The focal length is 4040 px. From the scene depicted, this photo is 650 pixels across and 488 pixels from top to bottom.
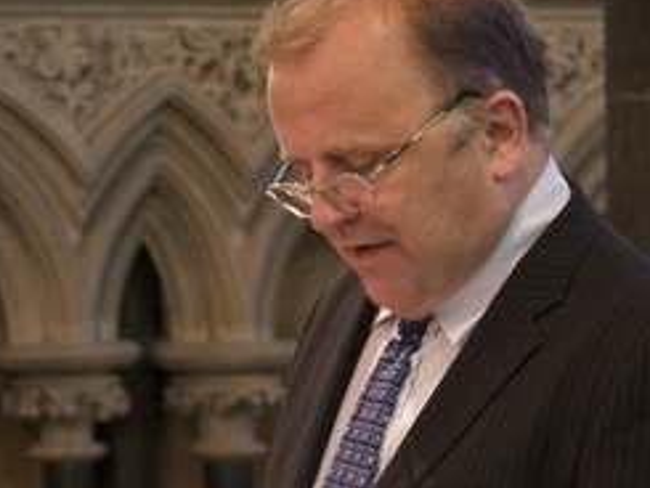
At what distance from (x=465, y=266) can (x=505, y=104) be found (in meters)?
0.13

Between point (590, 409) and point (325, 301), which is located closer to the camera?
point (590, 409)

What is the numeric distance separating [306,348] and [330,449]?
11.4 inches

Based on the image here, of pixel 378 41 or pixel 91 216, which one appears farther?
pixel 91 216

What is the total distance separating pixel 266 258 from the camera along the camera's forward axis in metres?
11.0

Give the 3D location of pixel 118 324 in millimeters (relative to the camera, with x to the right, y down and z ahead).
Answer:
(-582, 227, 11360)

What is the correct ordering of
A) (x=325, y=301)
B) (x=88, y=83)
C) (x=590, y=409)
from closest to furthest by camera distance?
(x=590, y=409), (x=325, y=301), (x=88, y=83)

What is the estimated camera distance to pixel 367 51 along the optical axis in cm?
274

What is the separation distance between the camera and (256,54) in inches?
115

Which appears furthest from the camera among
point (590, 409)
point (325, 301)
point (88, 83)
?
point (88, 83)

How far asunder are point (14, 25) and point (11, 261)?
2.42 feet

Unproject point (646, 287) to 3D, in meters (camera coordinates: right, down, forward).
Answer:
(0.21, 0.03, 2.71)

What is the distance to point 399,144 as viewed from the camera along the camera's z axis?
9.01 feet

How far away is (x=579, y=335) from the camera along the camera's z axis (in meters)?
2.70

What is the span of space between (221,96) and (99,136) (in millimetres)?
346

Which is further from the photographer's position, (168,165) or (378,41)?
(168,165)

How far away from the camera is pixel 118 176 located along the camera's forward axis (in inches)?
429

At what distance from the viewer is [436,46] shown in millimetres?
2742

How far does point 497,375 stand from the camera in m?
2.76

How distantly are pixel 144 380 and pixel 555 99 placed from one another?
1.57m

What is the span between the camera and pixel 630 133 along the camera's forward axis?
5.80 m

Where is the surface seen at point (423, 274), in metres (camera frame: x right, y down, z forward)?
(0.07, 0.02, 2.85)

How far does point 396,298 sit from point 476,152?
158 mm
